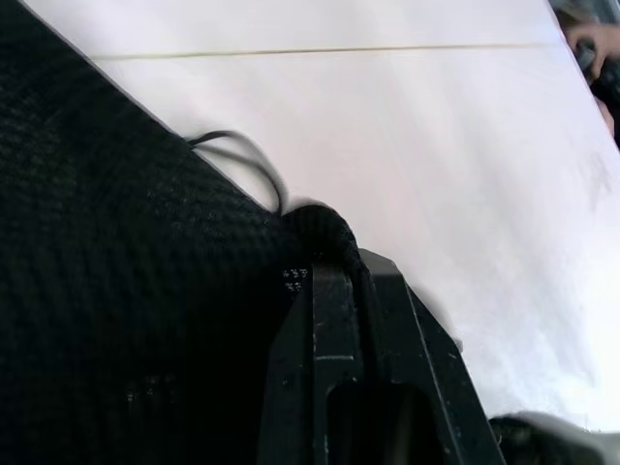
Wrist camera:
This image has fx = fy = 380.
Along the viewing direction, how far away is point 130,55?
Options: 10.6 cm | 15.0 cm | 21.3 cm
15.0 cm
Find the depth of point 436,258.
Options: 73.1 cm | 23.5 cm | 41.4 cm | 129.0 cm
23.5 cm
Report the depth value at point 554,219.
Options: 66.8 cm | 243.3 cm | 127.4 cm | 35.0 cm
35.0 cm
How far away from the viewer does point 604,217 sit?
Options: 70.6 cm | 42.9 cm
42.9 cm
